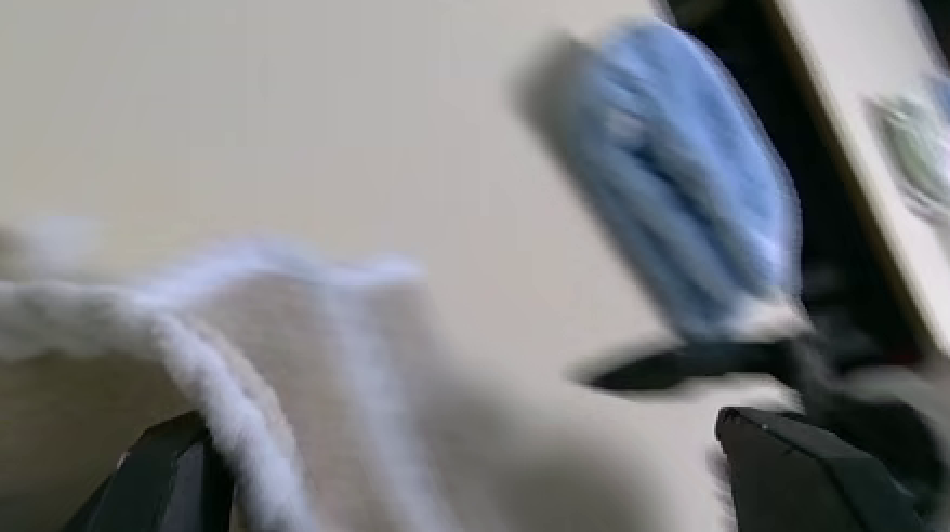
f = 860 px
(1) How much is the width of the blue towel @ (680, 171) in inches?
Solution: 5.9 in
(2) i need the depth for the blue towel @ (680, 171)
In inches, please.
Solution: 16.8 in
